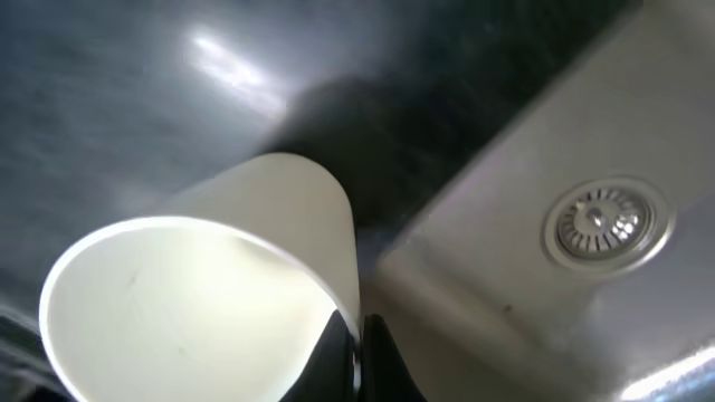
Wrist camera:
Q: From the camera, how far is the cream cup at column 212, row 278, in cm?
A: 12.5 cm.
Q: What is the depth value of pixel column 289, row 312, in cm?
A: 12.9 cm.
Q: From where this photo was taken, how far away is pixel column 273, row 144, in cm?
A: 16.2 cm.
